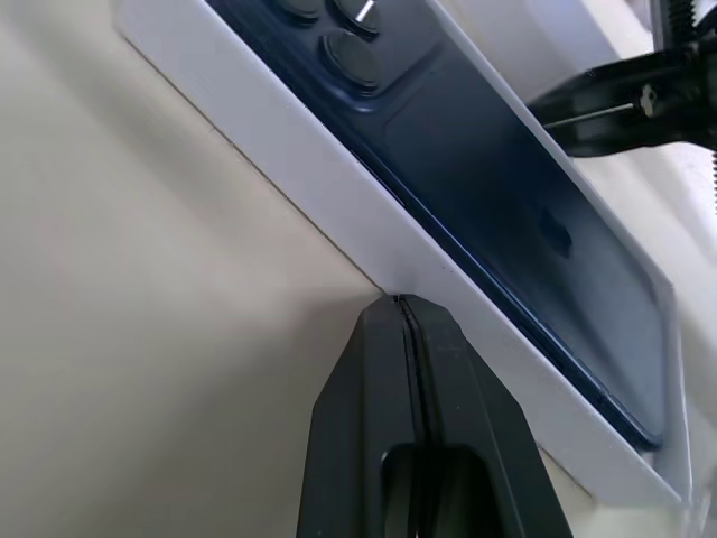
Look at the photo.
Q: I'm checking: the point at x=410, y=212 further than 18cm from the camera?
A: no
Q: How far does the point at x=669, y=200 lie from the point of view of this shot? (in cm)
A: 27.1cm
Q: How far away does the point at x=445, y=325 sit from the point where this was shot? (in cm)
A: 7.6cm
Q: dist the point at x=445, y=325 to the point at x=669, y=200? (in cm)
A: 26.9cm
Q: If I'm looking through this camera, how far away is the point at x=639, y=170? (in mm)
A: 260mm
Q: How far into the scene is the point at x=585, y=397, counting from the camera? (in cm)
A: 10.1cm
